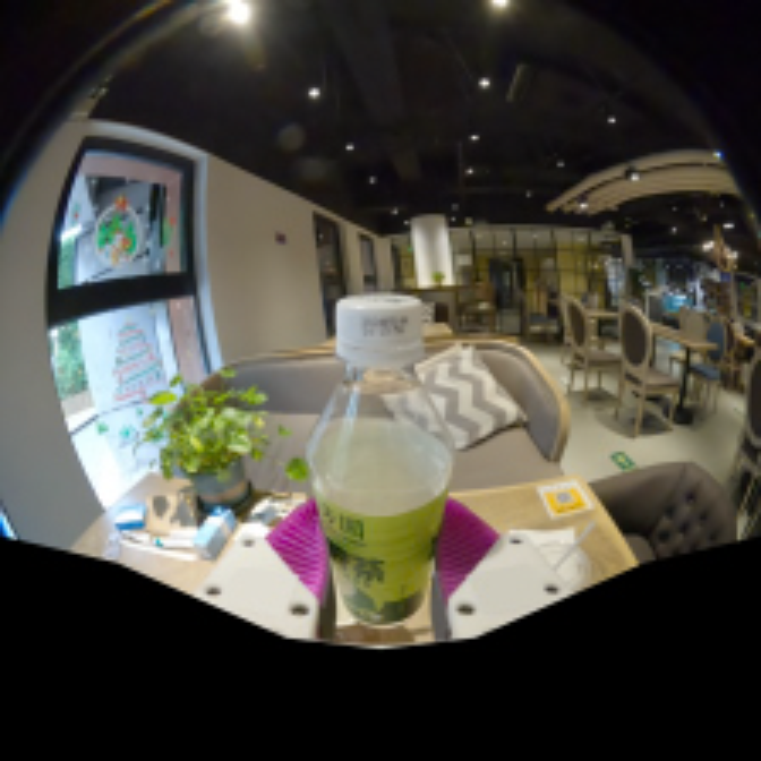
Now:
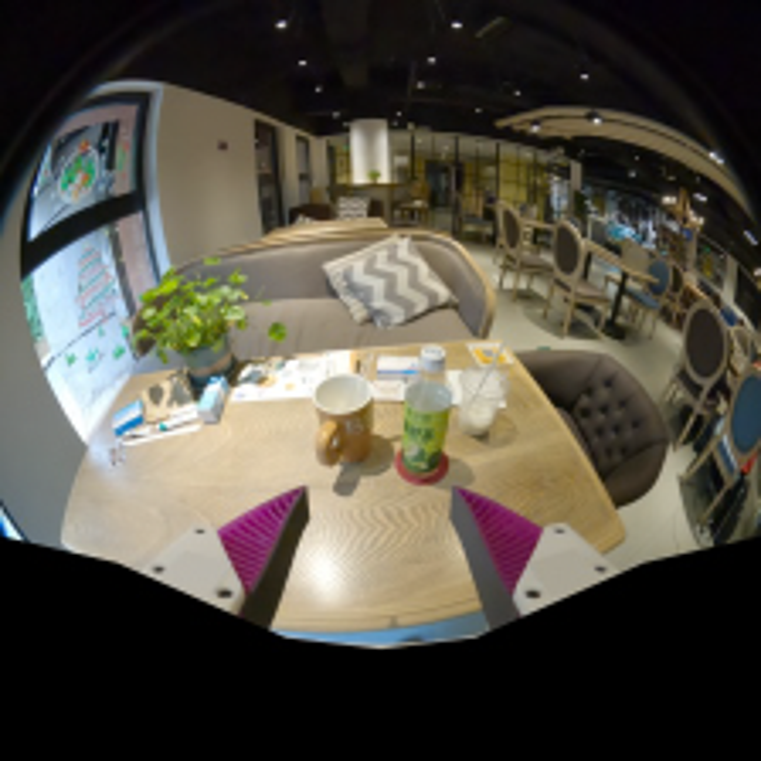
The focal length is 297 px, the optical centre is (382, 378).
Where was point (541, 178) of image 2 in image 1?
[597, 262]
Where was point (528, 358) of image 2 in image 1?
[606, 488]
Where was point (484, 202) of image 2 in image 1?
[546, 297]
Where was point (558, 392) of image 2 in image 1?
[637, 518]
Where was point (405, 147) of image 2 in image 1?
[467, 246]
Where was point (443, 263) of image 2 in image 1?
[511, 374]
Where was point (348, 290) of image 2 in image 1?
[404, 410]
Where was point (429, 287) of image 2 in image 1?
[496, 404]
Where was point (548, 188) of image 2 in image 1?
[605, 271]
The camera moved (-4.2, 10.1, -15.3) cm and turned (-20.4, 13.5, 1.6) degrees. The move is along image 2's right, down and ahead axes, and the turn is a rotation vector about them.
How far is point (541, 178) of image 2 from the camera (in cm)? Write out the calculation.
Match in image 1: (597, 262)
Lens distortion: too large to triangulate
Depth ≈ 477.6 cm
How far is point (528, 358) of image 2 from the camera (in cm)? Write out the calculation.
Match in image 1: (606, 488)
Lens distortion: too large to triangulate
Depth ≈ 90.1 cm
